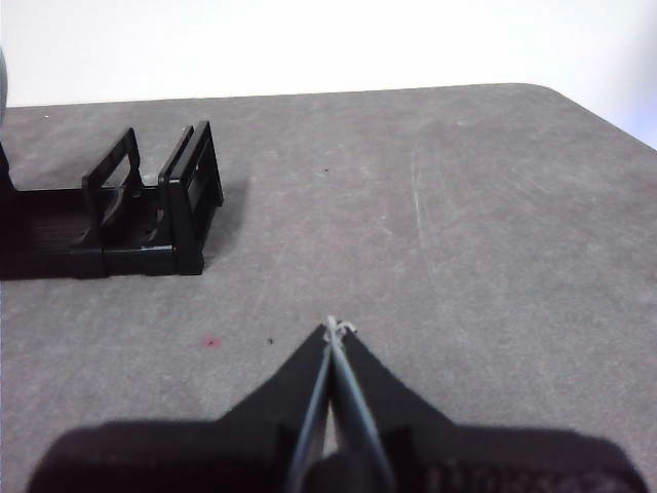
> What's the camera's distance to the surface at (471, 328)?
about 29.6cm
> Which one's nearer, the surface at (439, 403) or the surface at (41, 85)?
the surface at (439, 403)
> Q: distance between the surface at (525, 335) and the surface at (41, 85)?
about 73.1cm
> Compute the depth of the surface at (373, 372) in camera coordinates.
about 9.9cm
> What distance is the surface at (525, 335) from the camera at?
about 29.0cm
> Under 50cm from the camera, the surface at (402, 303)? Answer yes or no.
yes
